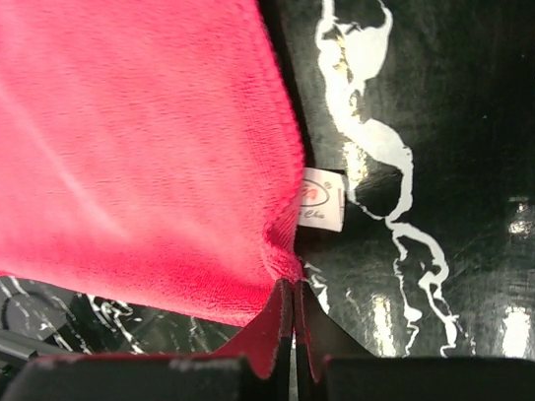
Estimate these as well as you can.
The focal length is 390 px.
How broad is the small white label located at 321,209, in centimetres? 1.6 centimetres.
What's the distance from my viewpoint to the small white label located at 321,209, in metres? 0.146 metres.
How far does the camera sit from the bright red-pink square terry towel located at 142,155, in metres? 0.170 metres.
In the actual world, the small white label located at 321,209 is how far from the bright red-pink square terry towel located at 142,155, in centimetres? 8.6 centimetres.
